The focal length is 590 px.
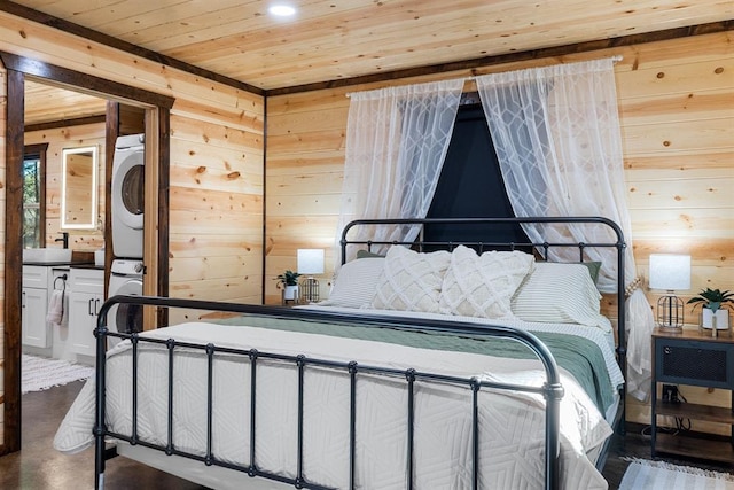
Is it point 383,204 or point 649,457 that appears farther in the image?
point 383,204

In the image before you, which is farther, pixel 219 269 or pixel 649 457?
pixel 219 269

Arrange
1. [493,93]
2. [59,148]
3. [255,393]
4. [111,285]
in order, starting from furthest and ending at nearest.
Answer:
1. [59,148]
2. [111,285]
3. [493,93]
4. [255,393]

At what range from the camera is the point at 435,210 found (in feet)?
13.9

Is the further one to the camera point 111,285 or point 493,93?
point 111,285

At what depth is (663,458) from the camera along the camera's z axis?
3.19 metres

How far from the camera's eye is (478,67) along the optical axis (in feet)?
13.5

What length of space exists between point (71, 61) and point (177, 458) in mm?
2446

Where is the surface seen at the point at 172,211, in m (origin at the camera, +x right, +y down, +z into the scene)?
(-1.39, -0.24, 4.21)

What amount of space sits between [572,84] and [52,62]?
313cm

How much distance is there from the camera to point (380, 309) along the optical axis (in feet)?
11.6

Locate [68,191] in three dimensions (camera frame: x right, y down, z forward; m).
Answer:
(-3.20, -0.58, 6.30)

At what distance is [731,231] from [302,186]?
3054 mm

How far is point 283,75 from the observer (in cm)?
455

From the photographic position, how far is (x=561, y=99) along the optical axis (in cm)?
376

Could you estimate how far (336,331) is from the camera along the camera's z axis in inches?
110

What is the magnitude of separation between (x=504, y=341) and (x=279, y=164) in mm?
2984

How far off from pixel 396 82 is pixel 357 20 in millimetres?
1079

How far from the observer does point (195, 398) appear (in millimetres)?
2287

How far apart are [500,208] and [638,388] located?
4.63 feet

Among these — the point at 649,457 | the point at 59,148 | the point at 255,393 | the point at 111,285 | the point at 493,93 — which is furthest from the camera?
the point at 59,148

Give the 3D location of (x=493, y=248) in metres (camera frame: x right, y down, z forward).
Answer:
(0.88, 0.02, 4.06)

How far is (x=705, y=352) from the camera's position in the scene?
10.1 ft
